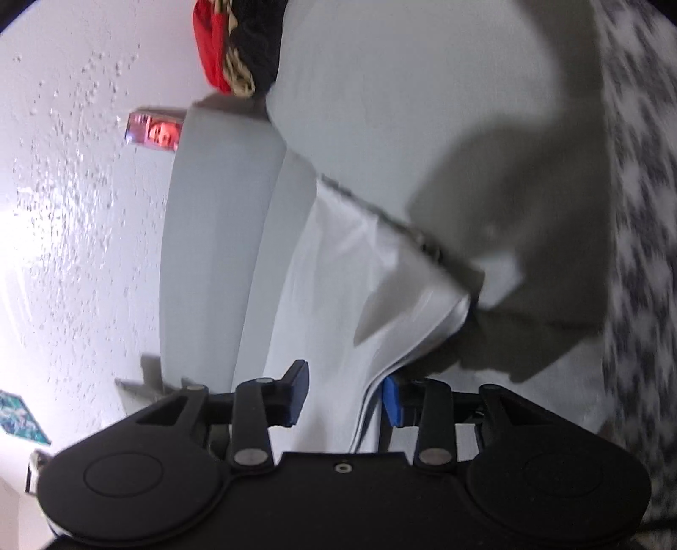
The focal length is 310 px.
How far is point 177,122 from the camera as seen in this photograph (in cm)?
56.3

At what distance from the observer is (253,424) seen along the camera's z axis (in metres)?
0.068

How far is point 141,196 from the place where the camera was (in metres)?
0.655

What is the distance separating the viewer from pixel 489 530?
36mm

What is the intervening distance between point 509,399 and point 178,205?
705mm

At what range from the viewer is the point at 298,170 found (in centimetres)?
43.7

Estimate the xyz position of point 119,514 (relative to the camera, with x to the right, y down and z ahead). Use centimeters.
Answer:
(-3.7, 3.7, 3.2)

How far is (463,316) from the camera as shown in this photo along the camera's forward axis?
12.6 centimetres

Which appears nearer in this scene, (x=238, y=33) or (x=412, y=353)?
(x=412, y=353)

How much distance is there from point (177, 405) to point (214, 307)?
69.9cm

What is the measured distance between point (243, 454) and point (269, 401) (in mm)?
32

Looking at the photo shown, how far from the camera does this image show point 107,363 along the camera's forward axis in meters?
0.910

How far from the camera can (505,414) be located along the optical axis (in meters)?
0.072

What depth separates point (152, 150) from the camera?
59.9cm

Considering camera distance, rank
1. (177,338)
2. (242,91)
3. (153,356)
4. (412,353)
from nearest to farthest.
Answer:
(412,353)
(242,91)
(177,338)
(153,356)

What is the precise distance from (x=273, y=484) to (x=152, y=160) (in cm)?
80.8

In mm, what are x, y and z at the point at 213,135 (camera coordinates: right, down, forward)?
(-257, -310, 526)

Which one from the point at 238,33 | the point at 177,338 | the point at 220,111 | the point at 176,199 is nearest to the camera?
the point at 238,33

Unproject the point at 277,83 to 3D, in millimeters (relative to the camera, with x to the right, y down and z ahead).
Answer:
(-98, -304, 376)

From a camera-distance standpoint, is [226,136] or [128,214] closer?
[226,136]

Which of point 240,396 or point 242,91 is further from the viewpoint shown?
point 242,91

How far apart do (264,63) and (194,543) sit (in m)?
0.508

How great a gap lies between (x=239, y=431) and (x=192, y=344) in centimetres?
83.8
